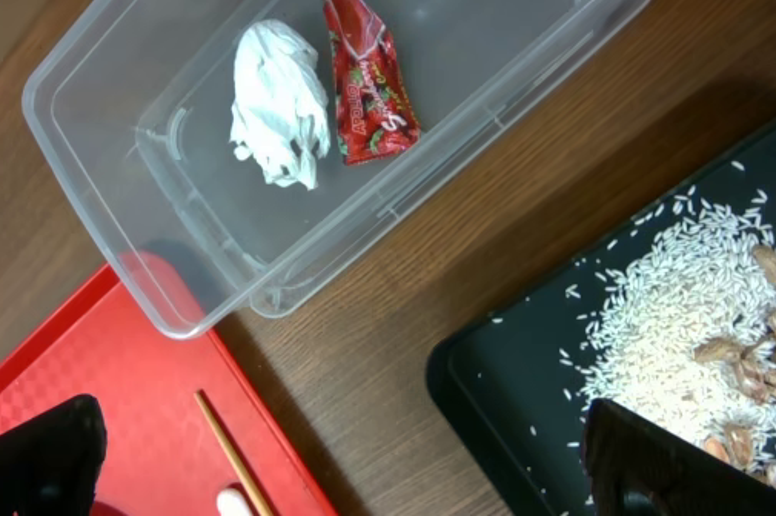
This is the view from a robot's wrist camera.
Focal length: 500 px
Input: Is the white tissue's width under 4 cm? Write 1 for yes and 0 for no.
Output: 0
Input: How long is the white tissue in actual size? Tell me briefly.
Output: Approximately 10.2 cm.
Input: I'd like to know the distance between the black tray at column 501, row 378 and the red wrapper at column 363, row 63. Answer in a sentence.
Output: The distance is about 21.4 cm.
Input: Distance from the food scraps at column 687, row 309 to the white tissue at column 278, row 102? Tell me briefly.
Output: 26.8 cm
Input: Looking at this photo, what's the depth of the red wrapper? Tell me briefly.
Output: 31.5 cm.
